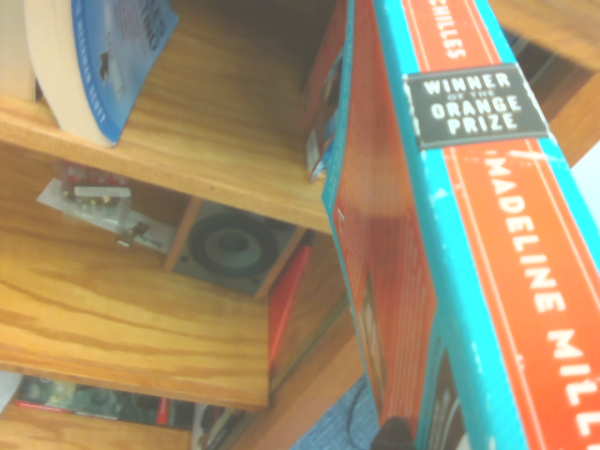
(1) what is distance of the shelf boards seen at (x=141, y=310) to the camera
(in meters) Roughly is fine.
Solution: I'd say 0.72 meters.
